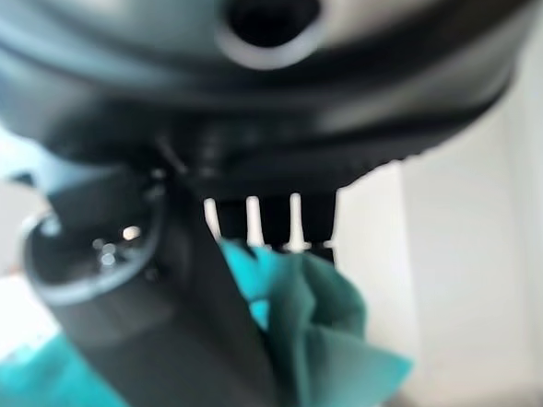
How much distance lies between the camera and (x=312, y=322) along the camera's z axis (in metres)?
0.112

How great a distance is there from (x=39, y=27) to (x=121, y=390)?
0.239ft

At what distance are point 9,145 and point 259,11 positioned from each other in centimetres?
5.3

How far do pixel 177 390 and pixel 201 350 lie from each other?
0.014 m

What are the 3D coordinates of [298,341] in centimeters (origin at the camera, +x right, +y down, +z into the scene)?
(0.9, 4.8, 9.3)

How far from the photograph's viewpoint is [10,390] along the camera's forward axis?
0.371 feet

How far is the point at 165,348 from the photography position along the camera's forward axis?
0.193 feet

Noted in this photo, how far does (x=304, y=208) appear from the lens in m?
0.130

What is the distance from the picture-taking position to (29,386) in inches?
4.56

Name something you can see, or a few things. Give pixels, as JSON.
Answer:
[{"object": "teal cloth", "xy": [321, 313]}]

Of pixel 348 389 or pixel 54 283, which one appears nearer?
pixel 54 283

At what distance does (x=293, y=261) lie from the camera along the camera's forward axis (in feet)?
0.373

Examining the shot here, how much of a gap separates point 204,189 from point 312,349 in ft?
0.225

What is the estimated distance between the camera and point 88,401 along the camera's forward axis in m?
0.121

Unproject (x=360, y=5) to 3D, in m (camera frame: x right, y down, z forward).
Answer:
(0.013, -0.029, 0.042)

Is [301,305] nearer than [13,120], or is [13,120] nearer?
[13,120]

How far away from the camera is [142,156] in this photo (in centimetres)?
5.7
